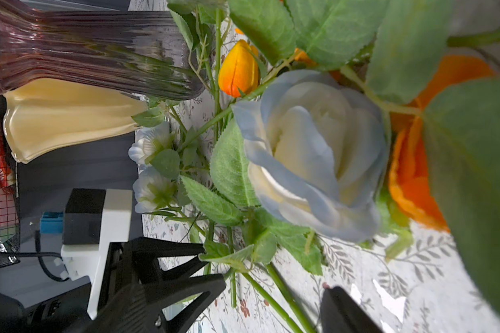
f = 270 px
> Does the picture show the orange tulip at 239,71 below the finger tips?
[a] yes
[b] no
[b] no
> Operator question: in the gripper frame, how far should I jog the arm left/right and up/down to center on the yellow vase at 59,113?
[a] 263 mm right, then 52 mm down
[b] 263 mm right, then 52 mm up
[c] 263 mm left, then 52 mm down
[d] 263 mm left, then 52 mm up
[c] 263 mm left, then 52 mm down
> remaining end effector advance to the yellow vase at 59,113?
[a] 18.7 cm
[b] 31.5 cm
[b] 31.5 cm
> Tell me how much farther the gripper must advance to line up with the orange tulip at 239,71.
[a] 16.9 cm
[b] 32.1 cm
[a] 16.9 cm
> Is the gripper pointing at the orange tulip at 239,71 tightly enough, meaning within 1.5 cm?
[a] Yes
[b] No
[b] No
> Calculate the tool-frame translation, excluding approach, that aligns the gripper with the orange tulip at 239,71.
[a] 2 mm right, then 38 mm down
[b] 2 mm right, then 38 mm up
[b] 2 mm right, then 38 mm up
